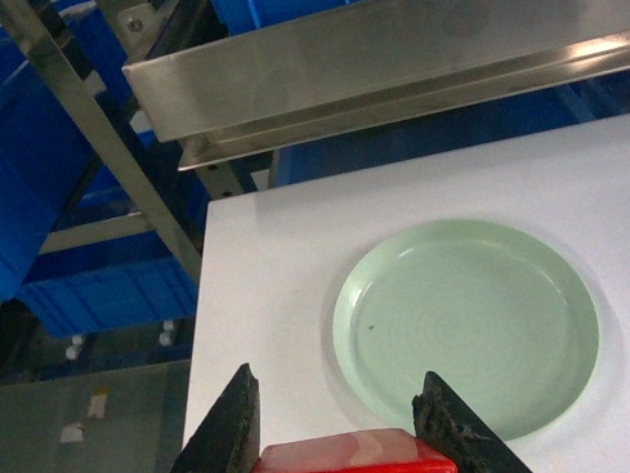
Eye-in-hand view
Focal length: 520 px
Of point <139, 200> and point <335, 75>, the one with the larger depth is point <139, 200>.
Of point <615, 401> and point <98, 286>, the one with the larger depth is point <98, 286>.
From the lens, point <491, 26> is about 0.362 m away.
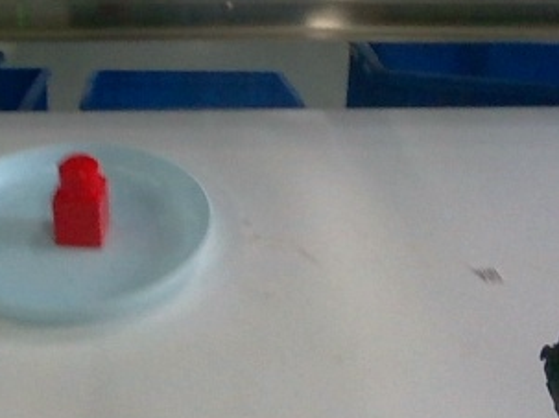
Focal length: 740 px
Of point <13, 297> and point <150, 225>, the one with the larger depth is point <150, 225>.
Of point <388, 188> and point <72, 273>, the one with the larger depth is point <388, 188>.
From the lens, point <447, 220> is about 0.523 m away.
